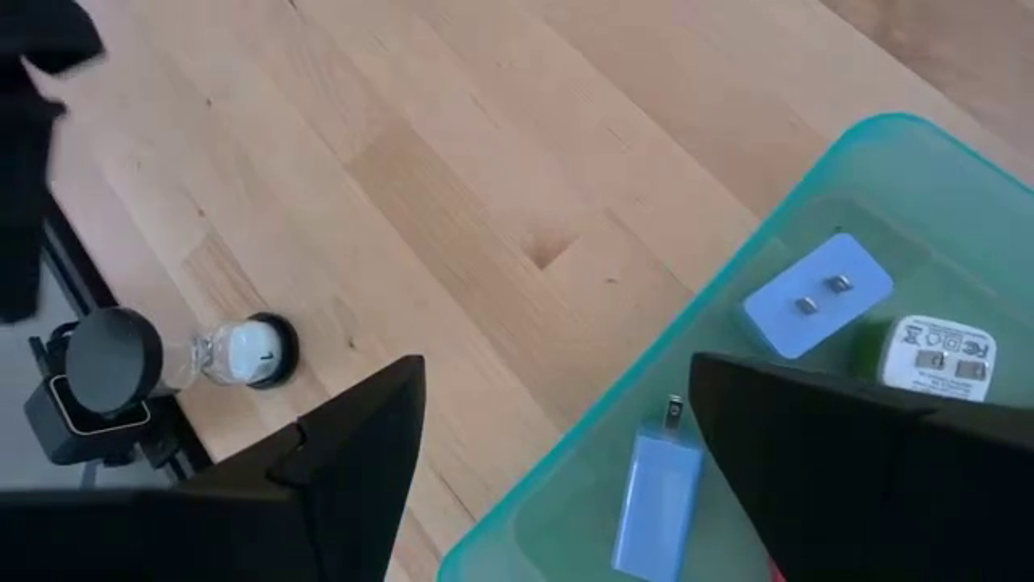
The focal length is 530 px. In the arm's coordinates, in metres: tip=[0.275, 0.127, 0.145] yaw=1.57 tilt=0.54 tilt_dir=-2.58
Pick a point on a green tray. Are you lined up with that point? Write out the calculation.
Green tray: at (902, 188)
Where the gripper would land: (636, 355)
Error right in the picture: about 0.119 m
Error up in the picture: about 0.075 m
Picture right, in the arm's axes = (cos(yaw), sin(yaw)) = (cos(1.57), sin(1.57)) = (0.001, 1.000)
Picture up, in the arm's axes = (-sin(yaw), cos(yaw)) = (-1.000, 0.001)
Move = error right * picture right + error up * picture up = 0.119 * (0.001, 1.000) + 0.075 * (-1.000, 0.001) = (-0.075, 0.119) m
New position = tip + move = (0.275, 0.127) + (-0.075, 0.119) = (0.200, 0.246) m
Distance to move = sqrt((-0.075)^2 + 0.119^2) = 0.141 m
Lined up (within 0.02 m)? 0.141 >= 0.02, so no
